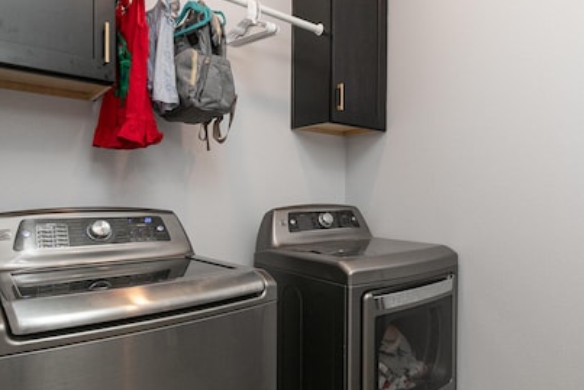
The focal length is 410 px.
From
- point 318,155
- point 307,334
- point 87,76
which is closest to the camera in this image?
point 87,76

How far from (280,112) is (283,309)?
100 cm

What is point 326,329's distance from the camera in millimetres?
1509

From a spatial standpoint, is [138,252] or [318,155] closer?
[138,252]

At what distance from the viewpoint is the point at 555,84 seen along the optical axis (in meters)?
1.49

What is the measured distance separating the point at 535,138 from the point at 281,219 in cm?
113

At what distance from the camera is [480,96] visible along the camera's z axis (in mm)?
1738

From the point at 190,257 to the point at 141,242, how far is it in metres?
0.17

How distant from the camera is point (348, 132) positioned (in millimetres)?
2321

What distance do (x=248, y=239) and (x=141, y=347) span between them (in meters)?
1.07

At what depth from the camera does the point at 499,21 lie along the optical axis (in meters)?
1.68

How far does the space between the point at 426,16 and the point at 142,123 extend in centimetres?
142

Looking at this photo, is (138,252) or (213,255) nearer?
(138,252)

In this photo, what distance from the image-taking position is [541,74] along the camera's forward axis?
1.54 metres

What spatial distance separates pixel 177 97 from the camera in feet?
4.73

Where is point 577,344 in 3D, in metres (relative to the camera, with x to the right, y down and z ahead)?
(1.06, 0.56, 1.42)

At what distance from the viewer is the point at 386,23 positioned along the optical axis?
2172 millimetres

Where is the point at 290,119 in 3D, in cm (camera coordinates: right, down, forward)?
(0, -39, 219)

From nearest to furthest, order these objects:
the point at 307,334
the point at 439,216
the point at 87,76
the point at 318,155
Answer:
the point at 87,76 < the point at 307,334 < the point at 439,216 < the point at 318,155

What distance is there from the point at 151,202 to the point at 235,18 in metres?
0.93

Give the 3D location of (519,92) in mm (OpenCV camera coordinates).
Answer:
(930, -419, 1602)

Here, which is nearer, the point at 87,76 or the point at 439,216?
the point at 87,76

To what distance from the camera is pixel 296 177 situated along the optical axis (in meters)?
2.21
